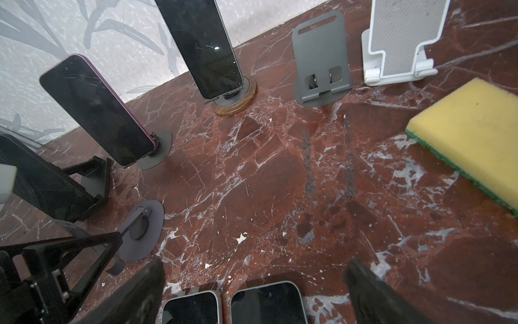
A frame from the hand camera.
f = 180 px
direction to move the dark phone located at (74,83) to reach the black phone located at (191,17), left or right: right
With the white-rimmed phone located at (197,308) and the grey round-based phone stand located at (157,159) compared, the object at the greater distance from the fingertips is the grey round-based phone stand.
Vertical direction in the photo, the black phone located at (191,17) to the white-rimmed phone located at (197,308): down.
